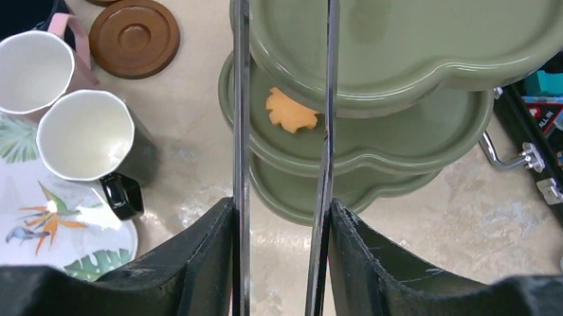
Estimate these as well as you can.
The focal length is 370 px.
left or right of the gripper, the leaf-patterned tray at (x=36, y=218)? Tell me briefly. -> I'm going with left.
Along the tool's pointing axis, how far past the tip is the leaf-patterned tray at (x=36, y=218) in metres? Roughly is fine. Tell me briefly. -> The leaf-patterned tray at (x=36, y=218): 0.13 metres.
